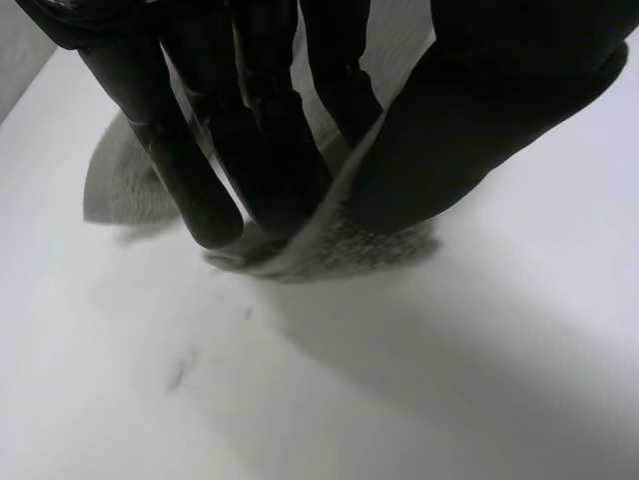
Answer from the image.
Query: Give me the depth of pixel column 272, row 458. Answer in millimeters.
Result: 171 millimeters.
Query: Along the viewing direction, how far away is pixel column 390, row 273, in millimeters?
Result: 177 millimeters.
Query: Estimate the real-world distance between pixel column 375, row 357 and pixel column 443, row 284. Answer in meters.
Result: 0.042 meters.
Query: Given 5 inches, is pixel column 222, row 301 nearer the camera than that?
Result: No.
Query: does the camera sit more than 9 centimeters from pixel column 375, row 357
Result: Yes.
